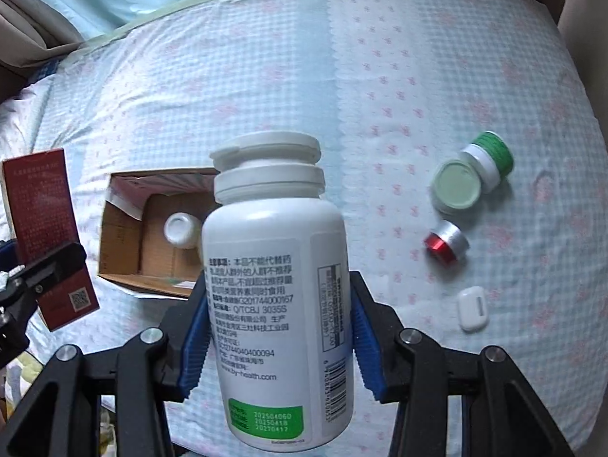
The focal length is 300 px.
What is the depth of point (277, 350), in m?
0.079
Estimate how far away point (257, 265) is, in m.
0.082
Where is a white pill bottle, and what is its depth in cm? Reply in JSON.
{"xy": [276, 284], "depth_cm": 8.1}
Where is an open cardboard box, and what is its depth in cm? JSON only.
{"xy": [123, 220], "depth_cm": 46.8}
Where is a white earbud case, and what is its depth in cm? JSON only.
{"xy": [473, 308], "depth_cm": 31.6}
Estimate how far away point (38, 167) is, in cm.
12.6
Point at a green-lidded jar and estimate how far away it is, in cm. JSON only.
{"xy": [490, 155], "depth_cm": 30.8}
